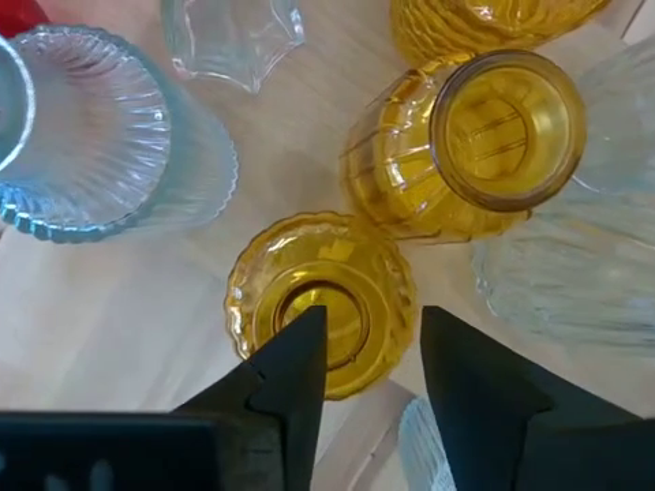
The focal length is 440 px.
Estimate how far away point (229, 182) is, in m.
0.195
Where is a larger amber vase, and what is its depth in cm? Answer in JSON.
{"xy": [441, 27], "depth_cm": 14.8}
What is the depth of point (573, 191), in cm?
21.1
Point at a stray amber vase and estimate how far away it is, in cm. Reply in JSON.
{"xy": [317, 261], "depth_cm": 12.2}
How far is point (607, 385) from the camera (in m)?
0.222
